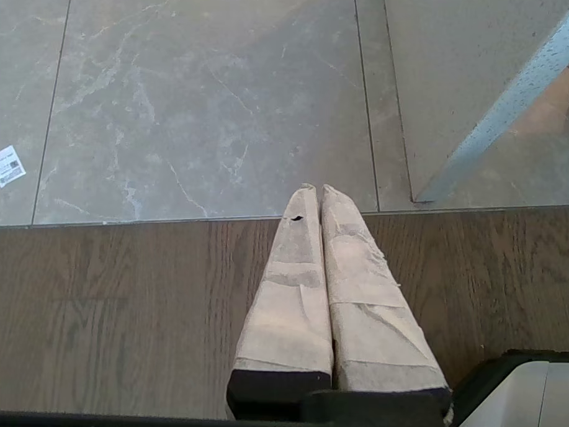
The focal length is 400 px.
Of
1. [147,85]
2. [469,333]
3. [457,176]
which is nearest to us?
[457,176]

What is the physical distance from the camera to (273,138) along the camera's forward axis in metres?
0.768

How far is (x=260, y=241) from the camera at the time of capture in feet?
2.311

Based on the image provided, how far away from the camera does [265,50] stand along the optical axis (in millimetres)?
834

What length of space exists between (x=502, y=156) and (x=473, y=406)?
507 millimetres

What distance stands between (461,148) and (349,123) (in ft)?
0.949

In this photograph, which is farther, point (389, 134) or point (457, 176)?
point (389, 134)

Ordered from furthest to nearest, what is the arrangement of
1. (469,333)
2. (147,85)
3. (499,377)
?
(147,85) → (469,333) → (499,377)

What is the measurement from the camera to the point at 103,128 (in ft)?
2.550

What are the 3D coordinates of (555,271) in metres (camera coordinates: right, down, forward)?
(0.458, 0.099, 0.684)

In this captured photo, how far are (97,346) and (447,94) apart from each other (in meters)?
0.653

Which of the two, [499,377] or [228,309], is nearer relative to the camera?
[499,377]

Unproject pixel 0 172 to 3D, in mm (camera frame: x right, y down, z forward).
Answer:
(-533, -78, 747)

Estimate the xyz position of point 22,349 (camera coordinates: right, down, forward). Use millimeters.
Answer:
(-430, 223, 648)

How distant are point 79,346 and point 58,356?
0.120 feet

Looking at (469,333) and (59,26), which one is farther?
(59,26)

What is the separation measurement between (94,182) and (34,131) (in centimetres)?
17.4

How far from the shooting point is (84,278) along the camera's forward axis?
0.683m

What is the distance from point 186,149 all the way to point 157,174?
2.79 inches

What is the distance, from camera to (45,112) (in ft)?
2.593

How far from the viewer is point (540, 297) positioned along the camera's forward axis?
671 mm

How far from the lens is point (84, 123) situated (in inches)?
30.77

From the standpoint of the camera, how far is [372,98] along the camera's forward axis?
0.795 m
